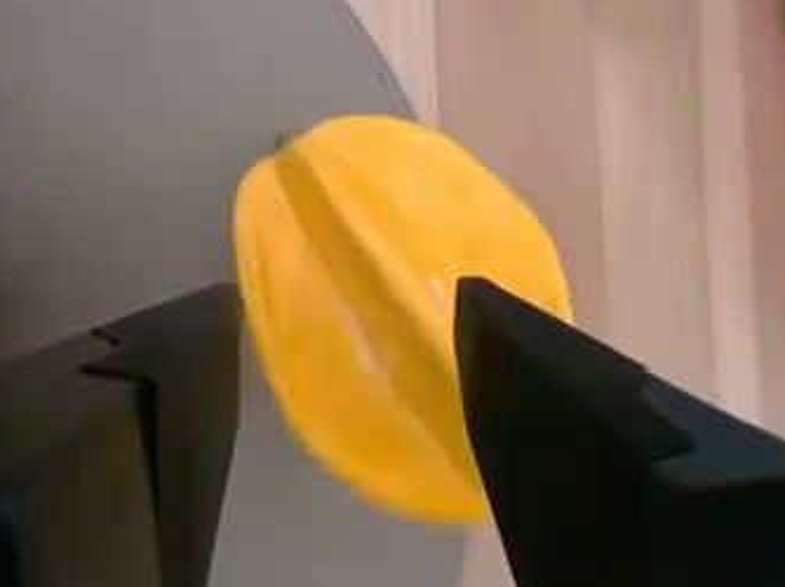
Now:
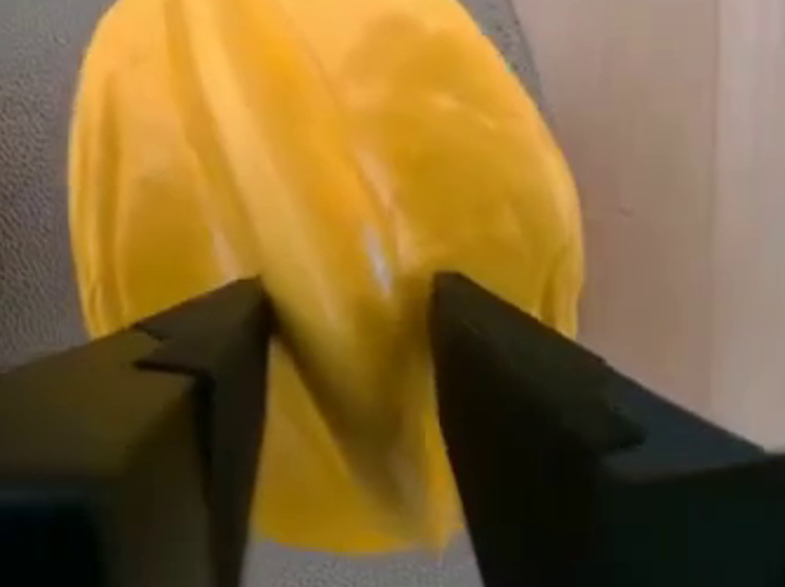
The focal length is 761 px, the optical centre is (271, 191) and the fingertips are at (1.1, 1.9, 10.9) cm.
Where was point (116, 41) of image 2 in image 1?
[255, 198]
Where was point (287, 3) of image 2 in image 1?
[363, 166]
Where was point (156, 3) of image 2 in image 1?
[272, 174]
